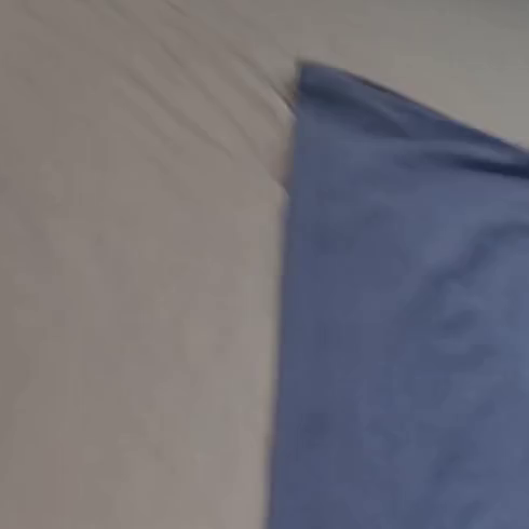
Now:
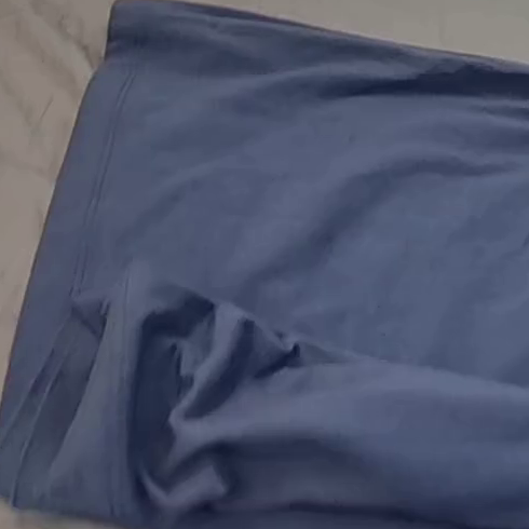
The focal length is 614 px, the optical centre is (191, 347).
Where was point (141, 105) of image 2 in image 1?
[335, 152]
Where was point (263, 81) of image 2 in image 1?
[416, 148]
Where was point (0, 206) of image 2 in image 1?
[244, 197]
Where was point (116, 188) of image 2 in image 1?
[328, 203]
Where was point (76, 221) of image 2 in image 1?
[305, 220]
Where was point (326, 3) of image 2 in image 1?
[447, 96]
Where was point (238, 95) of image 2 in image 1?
[399, 155]
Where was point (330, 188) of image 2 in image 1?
[471, 234]
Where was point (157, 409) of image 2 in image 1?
moved
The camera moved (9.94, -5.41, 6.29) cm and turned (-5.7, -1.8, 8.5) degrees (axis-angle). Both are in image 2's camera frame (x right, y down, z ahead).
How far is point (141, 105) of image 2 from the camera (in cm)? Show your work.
Same point in image 1: (335, 152)
Lens distortion: too large to triangulate
Depth ≈ 27.4 cm
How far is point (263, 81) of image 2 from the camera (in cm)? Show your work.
Same point in image 1: (416, 148)
Lens distortion: too large to triangulate
Depth ≈ 29.3 cm
